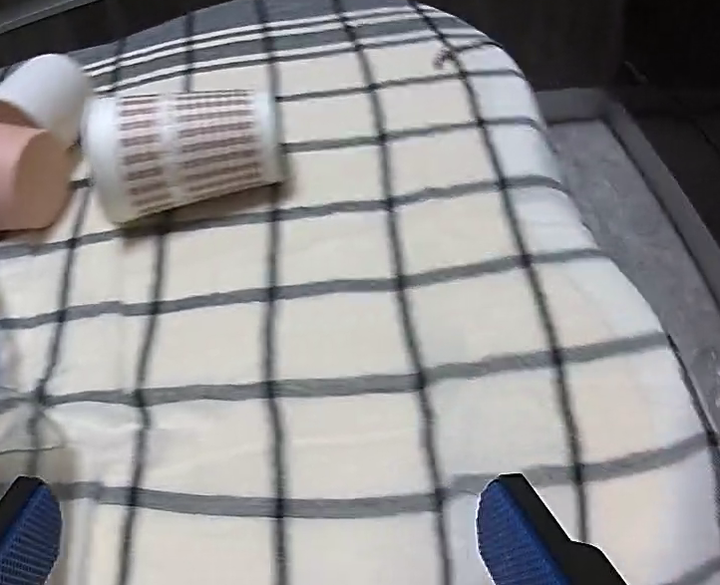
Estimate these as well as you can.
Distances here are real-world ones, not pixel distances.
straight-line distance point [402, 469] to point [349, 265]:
10 centimetres
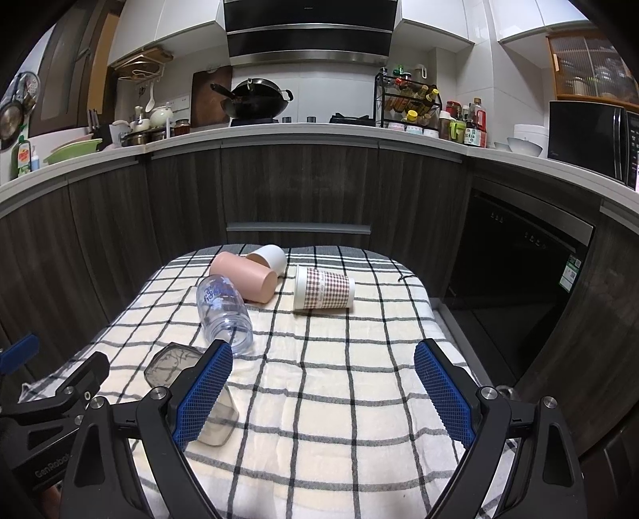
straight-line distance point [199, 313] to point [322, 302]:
18 centimetres
